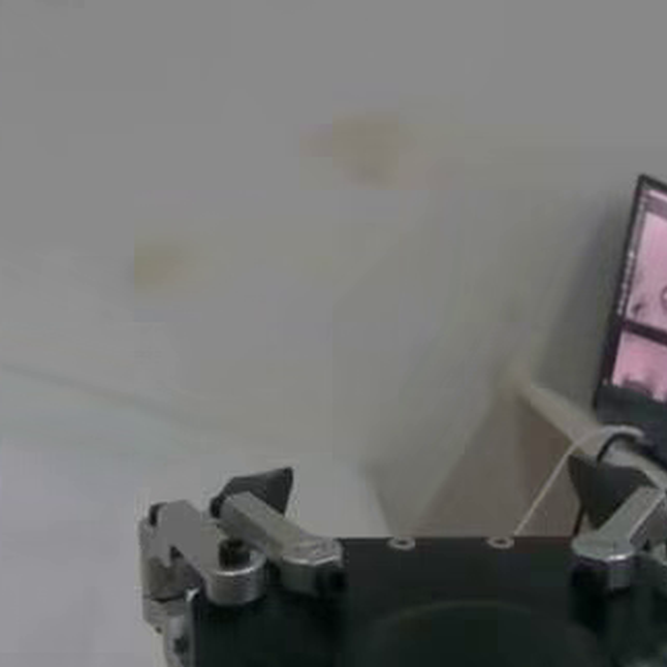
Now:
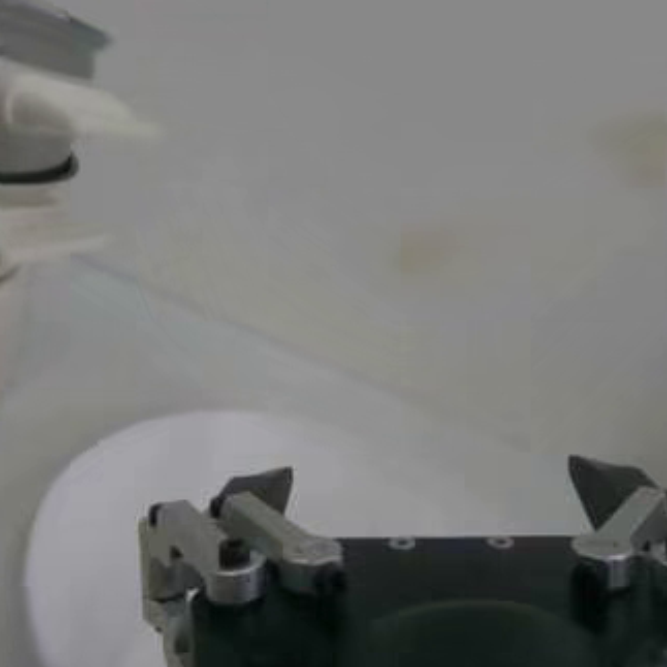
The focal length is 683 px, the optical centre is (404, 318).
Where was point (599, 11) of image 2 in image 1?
[305, 19]
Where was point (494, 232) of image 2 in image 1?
[228, 237]
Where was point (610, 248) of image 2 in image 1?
[344, 245]
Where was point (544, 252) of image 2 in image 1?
[280, 254]
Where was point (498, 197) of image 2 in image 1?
[227, 202]
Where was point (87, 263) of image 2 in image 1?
out of view
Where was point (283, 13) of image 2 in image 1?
out of view
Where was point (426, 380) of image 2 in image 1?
[176, 391]
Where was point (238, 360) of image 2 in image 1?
out of view
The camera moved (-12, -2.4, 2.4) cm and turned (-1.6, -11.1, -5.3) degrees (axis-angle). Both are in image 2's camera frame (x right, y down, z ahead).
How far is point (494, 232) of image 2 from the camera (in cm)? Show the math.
In image 1: (228, 237)
Lens distortion: small
With the camera's turn undone = (228, 237) rotated by (1.6, 11.1, 5.3) degrees = (372, 211)
Shift in x = 372 − 494 = -122 px
Pixels from centre = 372 − 404 = -32 px
Depth = (focal length × move right − pixels from centre × move ahead) ÷ shift = (683 × (-12) − (-32) × 2.4) ÷ (-122) = (-8196 − (-76.8)) ÷ (-122) = -8119.2 ÷ (-122) = 66.6 cm
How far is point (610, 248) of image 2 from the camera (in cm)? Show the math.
In image 1: (344, 245)
Lens distortion: small
With the camera's turn undone = (344, 245) rotated by (1.6, 11.1, 5.3) degrees = (485, 226)
Shift in x = 485 − 610 = -125 px
Pixels from centre = 485 − 404 = 81 px
Depth = (focal length × move right − pixels from centre × move ahead) ÷ shift = (683 × (-12) − 81 × 2.4) ÷ (-125) = (-8196 − 194.4) ÷ (-125) = -8390.4 ÷ (-125) = 67.1 cm
